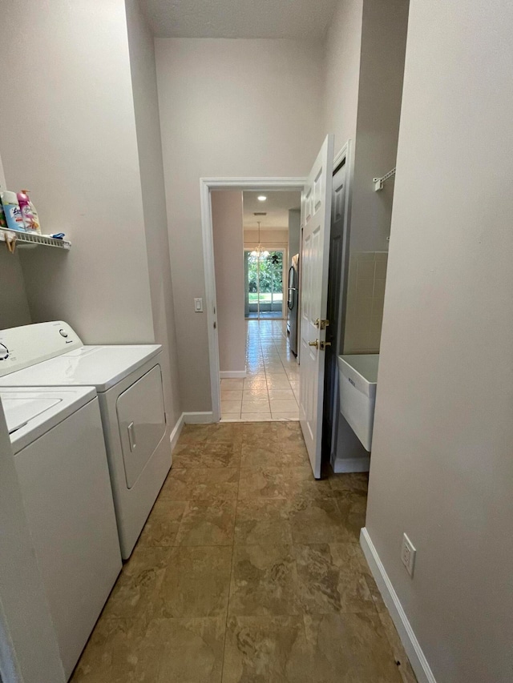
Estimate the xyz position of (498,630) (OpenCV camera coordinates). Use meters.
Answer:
(0.54, 0.65, 0.60)

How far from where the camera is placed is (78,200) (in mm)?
1640

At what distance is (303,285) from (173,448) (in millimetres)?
1721

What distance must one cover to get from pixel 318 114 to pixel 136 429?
2.58 m

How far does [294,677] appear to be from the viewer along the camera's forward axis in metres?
0.91

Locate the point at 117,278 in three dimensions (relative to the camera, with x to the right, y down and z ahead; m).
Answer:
(-0.91, -0.41, 1.74)

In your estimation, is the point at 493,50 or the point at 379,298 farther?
the point at 379,298

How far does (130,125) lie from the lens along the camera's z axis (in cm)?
156

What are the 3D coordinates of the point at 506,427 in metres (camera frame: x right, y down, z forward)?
(0.54, 0.19, 0.58)

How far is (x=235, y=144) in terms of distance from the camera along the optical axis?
6.86 feet

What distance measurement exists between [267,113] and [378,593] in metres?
3.01

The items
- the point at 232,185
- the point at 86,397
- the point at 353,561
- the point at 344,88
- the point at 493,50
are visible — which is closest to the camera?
the point at 493,50

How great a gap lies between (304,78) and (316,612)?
3225mm

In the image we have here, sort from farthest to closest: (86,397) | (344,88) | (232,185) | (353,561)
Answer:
(232,185) > (344,88) > (353,561) > (86,397)

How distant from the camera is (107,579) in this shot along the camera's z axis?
1.13m

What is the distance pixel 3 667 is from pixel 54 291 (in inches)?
70.7

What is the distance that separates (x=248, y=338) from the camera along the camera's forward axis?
6191mm

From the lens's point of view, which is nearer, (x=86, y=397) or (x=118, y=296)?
(x=86, y=397)

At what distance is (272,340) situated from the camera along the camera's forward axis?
5.84 meters

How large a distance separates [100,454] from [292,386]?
8.16ft

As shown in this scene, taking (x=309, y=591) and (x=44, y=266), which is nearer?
(x=309, y=591)

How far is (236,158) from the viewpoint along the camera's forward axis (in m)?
2.11

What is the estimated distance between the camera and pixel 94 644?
1.00m
